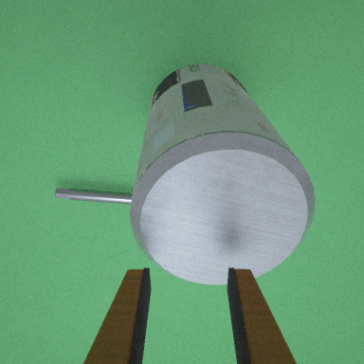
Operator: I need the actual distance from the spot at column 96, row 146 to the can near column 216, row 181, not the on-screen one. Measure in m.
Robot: 0.145
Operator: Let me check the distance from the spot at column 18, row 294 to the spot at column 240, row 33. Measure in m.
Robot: 0.285
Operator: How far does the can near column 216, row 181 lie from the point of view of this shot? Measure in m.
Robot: 0.105
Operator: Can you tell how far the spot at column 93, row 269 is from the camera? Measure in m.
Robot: 0.287
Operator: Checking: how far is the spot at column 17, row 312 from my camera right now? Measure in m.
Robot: 0.312
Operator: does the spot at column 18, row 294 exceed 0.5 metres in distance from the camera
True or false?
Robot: false
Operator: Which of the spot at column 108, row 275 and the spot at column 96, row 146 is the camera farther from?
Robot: spot at column 108, row 275
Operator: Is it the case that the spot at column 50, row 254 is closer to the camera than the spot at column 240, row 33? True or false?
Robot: false
